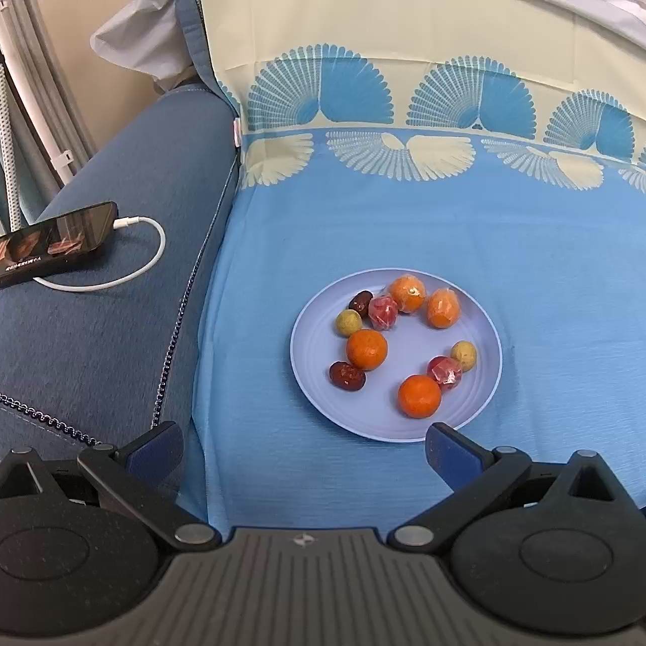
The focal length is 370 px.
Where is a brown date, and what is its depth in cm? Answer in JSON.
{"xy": [343, 374], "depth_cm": 32.6}
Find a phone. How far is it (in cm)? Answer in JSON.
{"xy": [54, 245], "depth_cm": 25.4}
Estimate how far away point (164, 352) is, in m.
0.320
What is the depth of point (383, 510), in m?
0.266
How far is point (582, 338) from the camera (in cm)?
33.1
